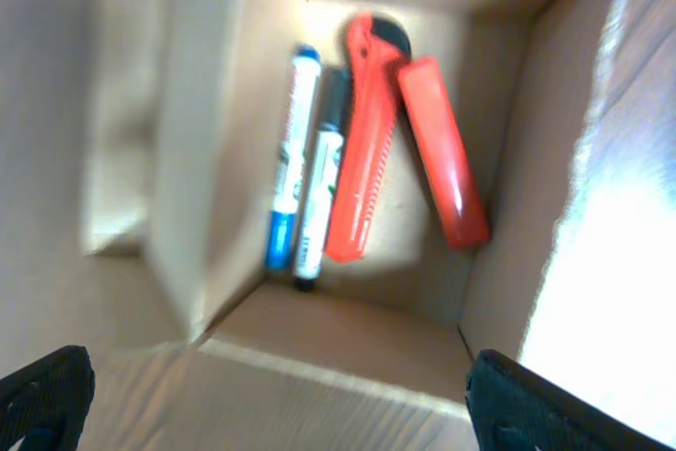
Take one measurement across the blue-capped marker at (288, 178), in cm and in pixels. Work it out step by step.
Physical size ≈ 14.1 cm
Opposite edges: (275, 269), (309, 47)
Apparent size = √((309 − 275)² + (269 − 47)²) = 225 px
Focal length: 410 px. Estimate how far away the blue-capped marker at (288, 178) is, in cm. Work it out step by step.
Distance from the camera = focal length × physical size / apparent size = 410 × 14.1 / 225 = 25.7 cm
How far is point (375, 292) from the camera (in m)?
0.27
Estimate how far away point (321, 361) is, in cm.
18.9
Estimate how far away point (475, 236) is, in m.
0.23
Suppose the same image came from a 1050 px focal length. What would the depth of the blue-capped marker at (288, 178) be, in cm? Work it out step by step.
Distance from the camera = focal length × physical size / apparent size = 1050 × 14.1 / 225 = 65.8 cm
